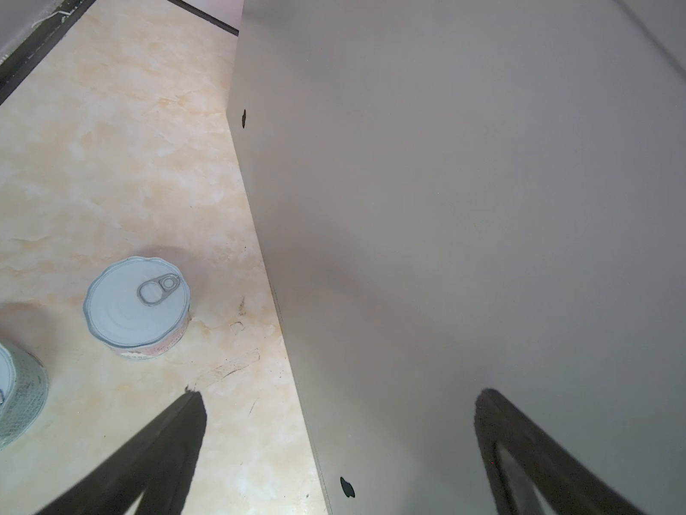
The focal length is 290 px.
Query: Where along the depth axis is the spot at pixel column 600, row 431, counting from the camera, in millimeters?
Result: about 92 mm
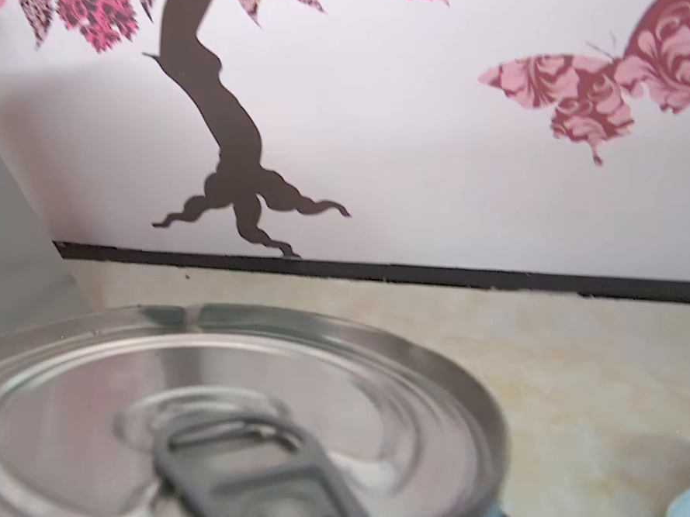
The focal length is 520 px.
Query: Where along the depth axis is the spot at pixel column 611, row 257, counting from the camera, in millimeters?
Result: about 636 mm
